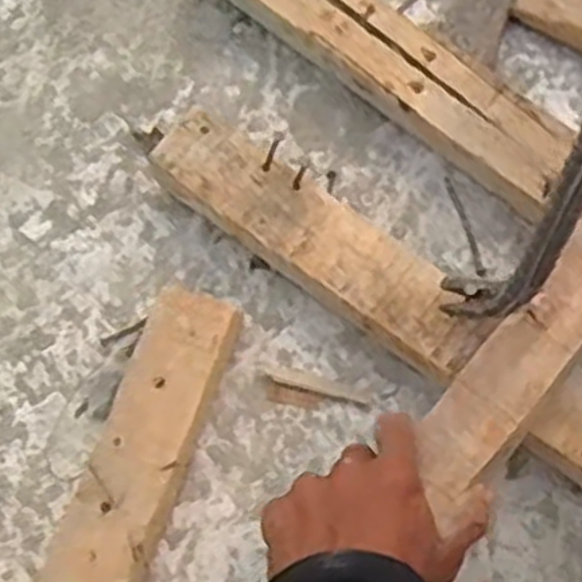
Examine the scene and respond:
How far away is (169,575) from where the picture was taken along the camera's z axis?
0.59m

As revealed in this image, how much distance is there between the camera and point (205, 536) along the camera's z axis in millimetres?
598

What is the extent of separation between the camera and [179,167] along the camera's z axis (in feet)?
2.09

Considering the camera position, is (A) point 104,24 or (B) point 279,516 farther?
(A) point 104,24

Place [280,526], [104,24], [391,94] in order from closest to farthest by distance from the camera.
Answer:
1. [280,526]
2. [391,94]
3. [104,24]

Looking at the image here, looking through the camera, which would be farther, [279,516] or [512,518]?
[512,518]

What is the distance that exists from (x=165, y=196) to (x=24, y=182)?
0.340ft

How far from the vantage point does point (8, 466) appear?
2.067 ft

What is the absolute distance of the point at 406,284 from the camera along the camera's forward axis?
60.0 centimetres

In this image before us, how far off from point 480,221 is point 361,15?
165 millimetres

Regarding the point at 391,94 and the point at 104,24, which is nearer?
the point at 391,94

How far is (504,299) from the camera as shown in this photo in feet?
1.81

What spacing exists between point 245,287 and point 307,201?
7.7 centimetres

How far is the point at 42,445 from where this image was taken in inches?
24.87

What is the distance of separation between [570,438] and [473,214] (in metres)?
0.18

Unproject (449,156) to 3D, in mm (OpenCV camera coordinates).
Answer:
(110, -93, 656)

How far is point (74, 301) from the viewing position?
0.66 metres

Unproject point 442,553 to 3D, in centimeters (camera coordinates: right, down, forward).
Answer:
(7.6, 13.2, 46.2)

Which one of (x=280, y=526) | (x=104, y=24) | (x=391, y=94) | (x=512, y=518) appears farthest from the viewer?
(x=104, y=24)

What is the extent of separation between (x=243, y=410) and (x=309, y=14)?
0.919 ft

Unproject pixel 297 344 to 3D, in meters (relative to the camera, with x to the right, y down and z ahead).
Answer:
(0.004, 0.036, 0.636)

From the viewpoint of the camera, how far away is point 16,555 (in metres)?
0.61

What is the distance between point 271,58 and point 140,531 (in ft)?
1.17
